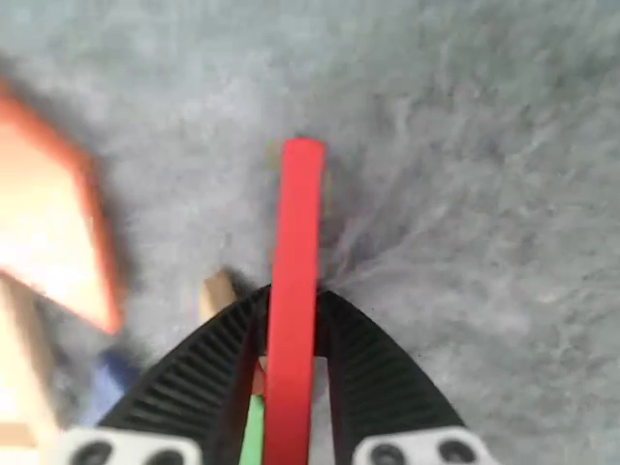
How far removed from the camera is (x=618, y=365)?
5.06 inches

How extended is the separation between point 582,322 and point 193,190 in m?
0.111

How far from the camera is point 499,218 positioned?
4.25 inches

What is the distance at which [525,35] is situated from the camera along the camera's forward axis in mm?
87

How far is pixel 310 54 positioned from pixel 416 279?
0.208 ft

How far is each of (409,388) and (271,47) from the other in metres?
0.076

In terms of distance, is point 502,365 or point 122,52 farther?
point 502,365

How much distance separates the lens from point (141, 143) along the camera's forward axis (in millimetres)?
105

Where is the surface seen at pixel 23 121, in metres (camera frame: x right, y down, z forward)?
(-0.062, -0.023, 0.097)

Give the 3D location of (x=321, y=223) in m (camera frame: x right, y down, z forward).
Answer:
(0.004, -0.001, 0.113)

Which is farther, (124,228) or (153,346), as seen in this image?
(153,346)

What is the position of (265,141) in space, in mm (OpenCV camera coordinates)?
(-9, -20, 103)

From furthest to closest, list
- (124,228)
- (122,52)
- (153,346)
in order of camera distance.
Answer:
(153,346) → (124,228) → (122,52)

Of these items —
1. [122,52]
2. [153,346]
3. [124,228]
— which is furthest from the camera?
[153,346]

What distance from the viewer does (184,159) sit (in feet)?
0.348

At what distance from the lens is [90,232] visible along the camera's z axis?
10.7 centimetres

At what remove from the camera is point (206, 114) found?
0.329ft

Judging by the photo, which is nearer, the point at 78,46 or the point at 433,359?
the point at 78,46

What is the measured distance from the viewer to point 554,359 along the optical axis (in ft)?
0.423

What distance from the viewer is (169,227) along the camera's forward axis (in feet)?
0.380

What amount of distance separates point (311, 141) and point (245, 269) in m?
0.042

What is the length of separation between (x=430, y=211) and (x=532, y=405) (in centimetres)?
7.8

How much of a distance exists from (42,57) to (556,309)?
0.463 ft
